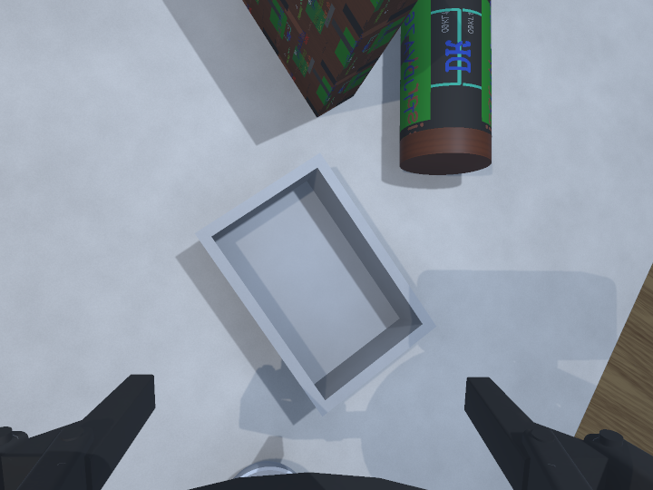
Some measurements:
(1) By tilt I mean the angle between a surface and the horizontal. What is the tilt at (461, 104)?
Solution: 7 deg
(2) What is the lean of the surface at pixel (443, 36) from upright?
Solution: 62 deg
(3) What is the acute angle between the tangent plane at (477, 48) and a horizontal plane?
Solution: 16 deg
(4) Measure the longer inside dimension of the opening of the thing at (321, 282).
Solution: 11 cm
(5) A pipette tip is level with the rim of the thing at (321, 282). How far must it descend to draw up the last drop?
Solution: 4 cm
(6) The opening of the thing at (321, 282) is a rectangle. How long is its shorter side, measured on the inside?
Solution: 7 cm
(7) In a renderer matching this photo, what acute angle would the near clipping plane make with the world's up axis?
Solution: 78 deg
